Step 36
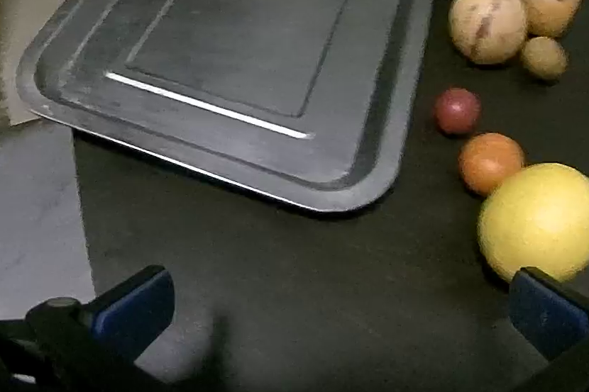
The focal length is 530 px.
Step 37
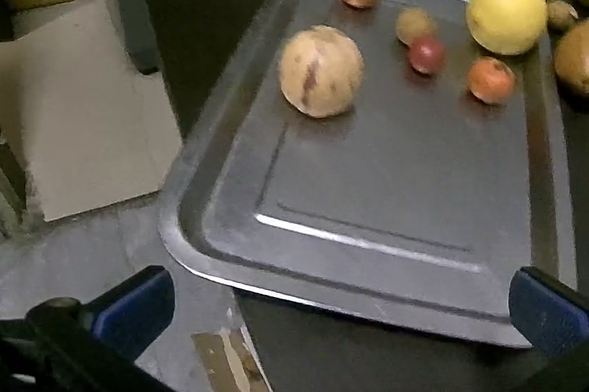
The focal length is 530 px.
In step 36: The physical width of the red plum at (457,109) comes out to 25 mm.
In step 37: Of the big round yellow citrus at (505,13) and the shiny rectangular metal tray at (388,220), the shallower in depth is the shiny rectangular metal tray.
